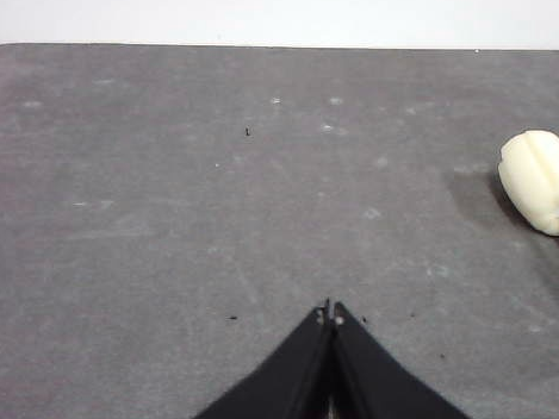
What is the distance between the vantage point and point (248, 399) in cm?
8.6

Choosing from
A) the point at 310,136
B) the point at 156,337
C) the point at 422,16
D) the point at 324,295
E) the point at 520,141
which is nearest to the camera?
the point at 156,337

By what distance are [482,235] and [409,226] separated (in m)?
0.051

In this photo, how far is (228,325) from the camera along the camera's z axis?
295 millimetres

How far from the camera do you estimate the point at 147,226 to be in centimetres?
37.5

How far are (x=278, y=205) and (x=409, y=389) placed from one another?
316 millimetres

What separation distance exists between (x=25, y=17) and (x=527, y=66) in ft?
2.101

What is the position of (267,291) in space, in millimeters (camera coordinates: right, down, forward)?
(-7, 48, 319)

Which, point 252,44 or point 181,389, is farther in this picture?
point 252,44

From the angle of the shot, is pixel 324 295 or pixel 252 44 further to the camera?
pixel 252 44

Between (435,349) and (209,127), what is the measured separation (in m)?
0.316

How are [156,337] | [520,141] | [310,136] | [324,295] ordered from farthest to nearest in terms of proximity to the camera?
[310,136] > [520,141] > [324,295] > [156,337]

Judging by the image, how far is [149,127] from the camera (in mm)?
511

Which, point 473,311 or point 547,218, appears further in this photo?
point 547,218

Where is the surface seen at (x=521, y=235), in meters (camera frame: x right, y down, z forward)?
(0.170, 0.018, 0.367)

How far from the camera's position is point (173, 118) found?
53.1cm

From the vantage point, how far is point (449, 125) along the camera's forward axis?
530 millimetres

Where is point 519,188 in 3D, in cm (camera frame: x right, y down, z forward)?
(16.9, -1.5, 37.0)

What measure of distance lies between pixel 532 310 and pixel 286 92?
0.375m

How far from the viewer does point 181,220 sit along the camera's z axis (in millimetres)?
382

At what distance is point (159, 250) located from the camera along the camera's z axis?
0.353 metres

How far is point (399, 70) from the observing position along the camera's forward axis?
26.09 inches

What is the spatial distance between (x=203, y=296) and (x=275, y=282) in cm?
4.3
